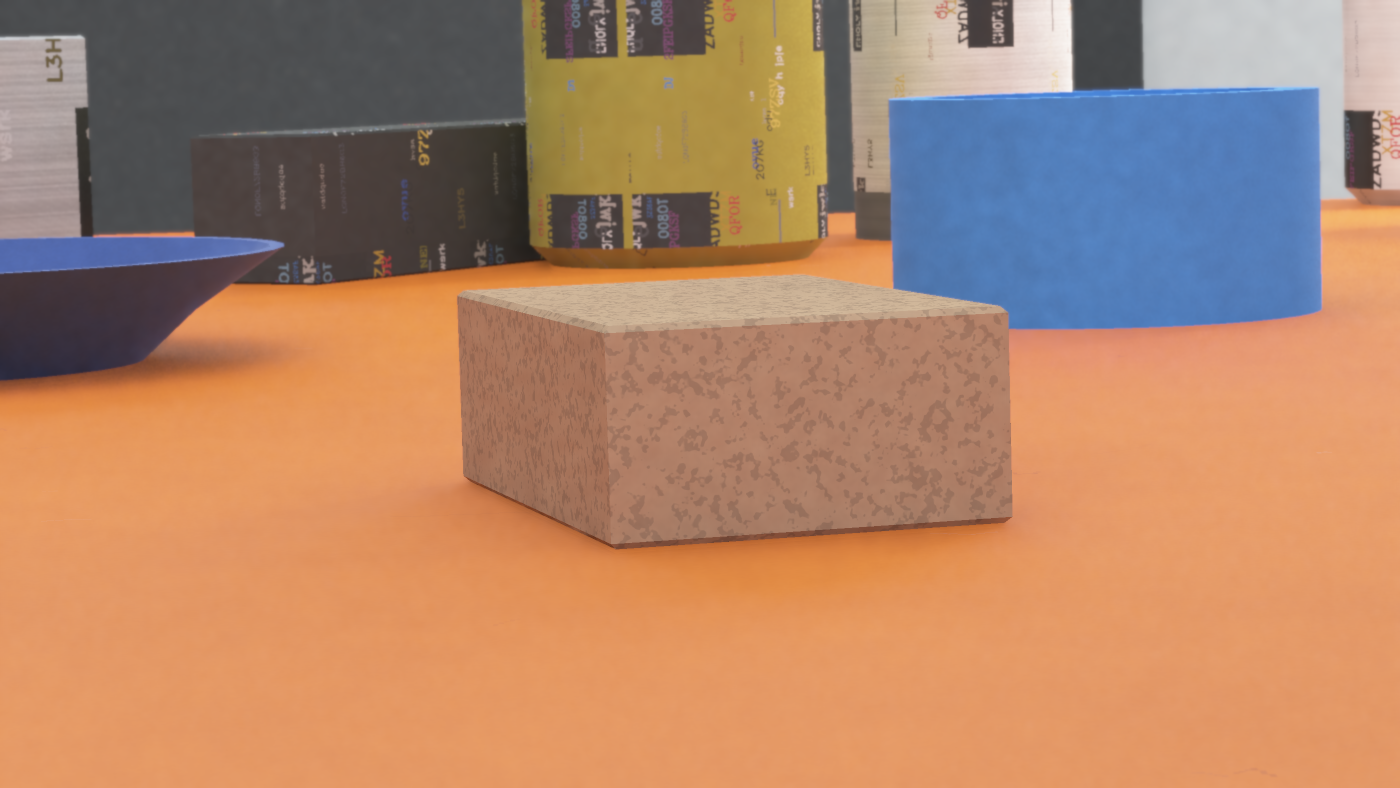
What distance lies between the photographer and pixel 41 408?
64.8 cm

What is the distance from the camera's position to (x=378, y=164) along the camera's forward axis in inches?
39.46

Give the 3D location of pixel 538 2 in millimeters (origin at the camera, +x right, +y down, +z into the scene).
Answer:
(-45, -110, 1022)

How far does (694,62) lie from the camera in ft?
3.29

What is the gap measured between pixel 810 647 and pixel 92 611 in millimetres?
87

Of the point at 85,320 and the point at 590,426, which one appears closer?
the point at 590,426

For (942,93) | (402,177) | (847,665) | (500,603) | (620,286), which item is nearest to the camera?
(847,665)

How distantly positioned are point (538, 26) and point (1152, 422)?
18.94 inches

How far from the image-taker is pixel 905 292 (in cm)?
48.2

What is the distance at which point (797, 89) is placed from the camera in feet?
3.35

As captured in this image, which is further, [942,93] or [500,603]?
[942,93]

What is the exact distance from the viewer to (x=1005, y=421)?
453 millimetres

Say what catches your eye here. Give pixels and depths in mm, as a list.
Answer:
- box (736,408): 443 mm

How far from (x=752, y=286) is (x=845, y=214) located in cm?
80.9

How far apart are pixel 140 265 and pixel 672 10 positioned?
0.33 m

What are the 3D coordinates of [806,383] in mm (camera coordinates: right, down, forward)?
(13, -1, 445)

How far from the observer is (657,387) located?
0.44 m

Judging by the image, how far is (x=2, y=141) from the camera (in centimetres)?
103.4
